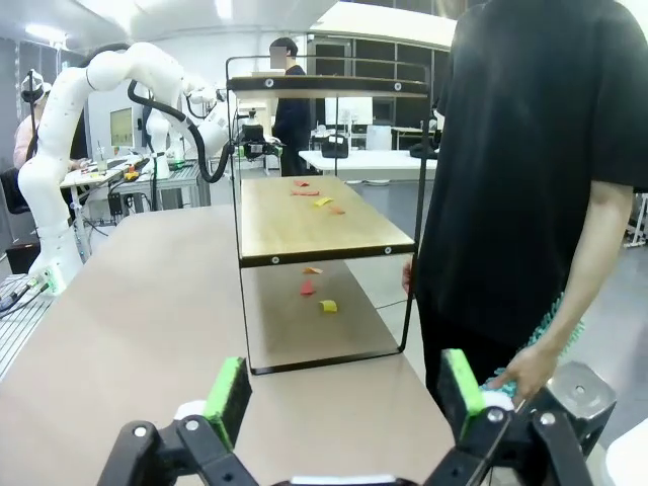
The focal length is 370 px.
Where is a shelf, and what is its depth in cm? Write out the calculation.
Location: (315, 217)
Edge pixels: (238, 223), (378, 212)
Apparent size = √((378 − 238)² + (223 − 212)²) = 140 px
Real size ≈ 20.0 cm
Distance = focal length × real size ÷ apparent size = 370 × 20.0 ÷ 140 = 52.9 cm
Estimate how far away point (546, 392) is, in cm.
91.7
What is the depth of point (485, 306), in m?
0.577
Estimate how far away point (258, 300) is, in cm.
61.4
